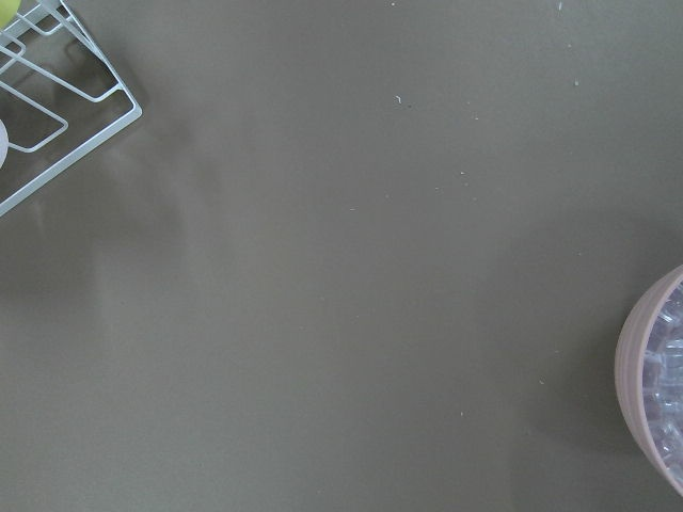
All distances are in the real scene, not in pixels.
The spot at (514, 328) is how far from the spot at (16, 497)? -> Just about 442 mm.
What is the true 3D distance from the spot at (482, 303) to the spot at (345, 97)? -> Estimated: 212 mm.
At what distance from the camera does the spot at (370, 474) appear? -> 409 mm.
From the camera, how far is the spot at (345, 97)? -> 432 mm.
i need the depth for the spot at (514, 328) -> 415 mm.
